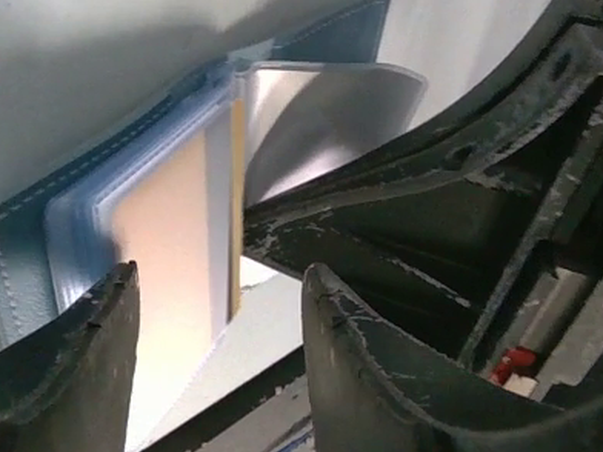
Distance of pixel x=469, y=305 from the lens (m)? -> Maybe 0.197 meters.
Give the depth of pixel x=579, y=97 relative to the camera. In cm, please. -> 15.8 centimeters from the camera.
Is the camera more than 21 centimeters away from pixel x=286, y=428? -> Yes.
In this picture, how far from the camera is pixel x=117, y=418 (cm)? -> Pixel x=117, y=418 sits about 11.7 centimeters away.
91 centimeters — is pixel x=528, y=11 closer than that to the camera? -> Yes.
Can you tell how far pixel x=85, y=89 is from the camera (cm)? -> Pixel x=85, y=89 sits about 14.2 centimeters away.
